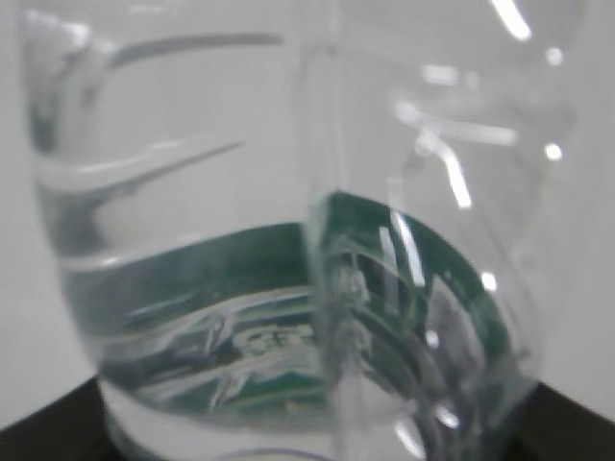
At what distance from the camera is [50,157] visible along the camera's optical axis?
24.2 centimetres

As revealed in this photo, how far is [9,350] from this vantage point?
22.7 cm

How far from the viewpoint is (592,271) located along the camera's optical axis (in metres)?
0.258

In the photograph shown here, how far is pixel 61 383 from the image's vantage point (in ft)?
0.873

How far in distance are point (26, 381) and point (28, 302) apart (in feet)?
0.130

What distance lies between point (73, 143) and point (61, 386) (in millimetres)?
136

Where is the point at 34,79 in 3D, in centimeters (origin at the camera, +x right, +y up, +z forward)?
(-13.9, 6.8, 24.0)

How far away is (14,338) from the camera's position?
0.760 ft

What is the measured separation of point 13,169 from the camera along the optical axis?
0.242m

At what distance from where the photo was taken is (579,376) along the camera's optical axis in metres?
0.241

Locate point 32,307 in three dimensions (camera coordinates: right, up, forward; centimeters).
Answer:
(-14.4, -4.9, 24.7)

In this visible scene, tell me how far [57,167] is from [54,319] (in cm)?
8.6

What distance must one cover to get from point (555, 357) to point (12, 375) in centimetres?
27.2

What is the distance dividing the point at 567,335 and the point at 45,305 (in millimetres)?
279

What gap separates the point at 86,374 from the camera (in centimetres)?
29.2

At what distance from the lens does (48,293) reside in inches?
10.30

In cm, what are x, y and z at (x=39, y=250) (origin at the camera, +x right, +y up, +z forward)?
(-14.6, -2.0, 25.7)
